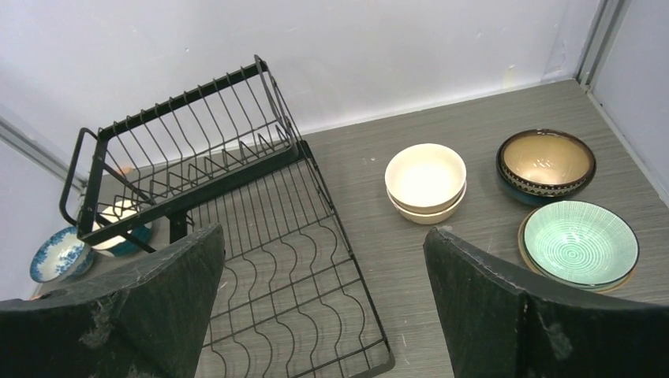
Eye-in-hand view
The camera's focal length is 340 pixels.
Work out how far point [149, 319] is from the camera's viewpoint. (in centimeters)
Maybe 9 cm.
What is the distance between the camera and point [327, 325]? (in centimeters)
Looks like 49 cm.
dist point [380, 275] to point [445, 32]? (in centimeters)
It comes to 43 cm.
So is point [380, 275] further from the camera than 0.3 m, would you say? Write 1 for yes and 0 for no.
1
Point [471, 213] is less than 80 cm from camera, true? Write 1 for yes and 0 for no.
1
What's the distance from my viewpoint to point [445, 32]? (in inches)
It's 23 in away.
